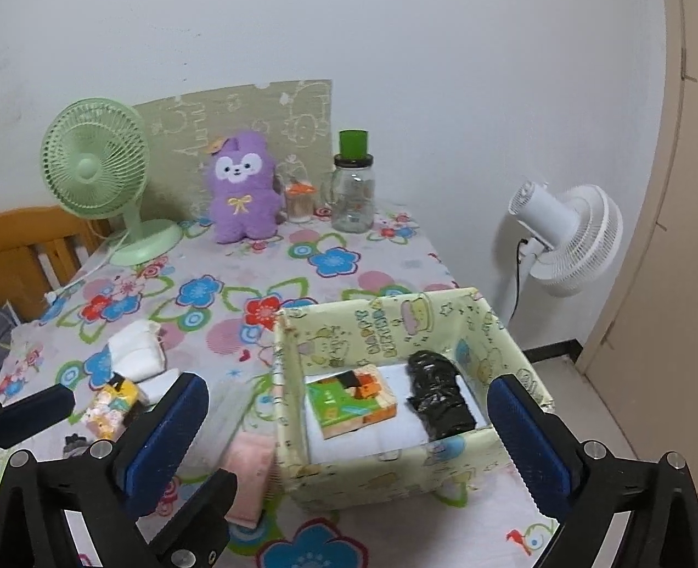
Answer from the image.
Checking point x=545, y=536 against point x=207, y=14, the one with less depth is point x=545, y=536.
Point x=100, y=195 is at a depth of 0.433 metres.
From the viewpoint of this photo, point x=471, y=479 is 0.250 metres away.
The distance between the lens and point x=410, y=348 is 0.336 metres.
